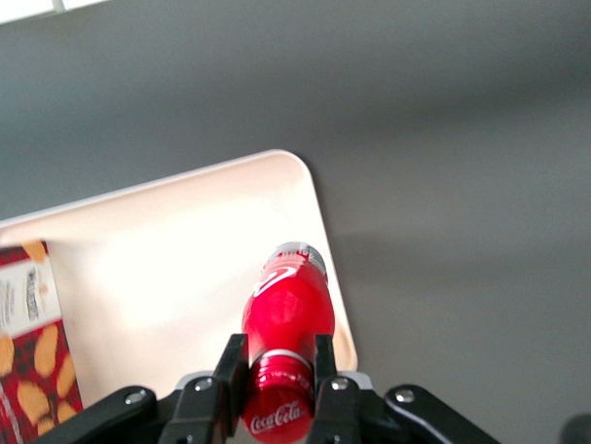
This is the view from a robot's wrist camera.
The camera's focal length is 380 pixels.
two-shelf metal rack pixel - Two-shelf metal rack not visible
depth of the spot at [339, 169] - 392 mm
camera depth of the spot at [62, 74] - 397 mm
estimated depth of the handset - Not visible
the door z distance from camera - Not in this picture
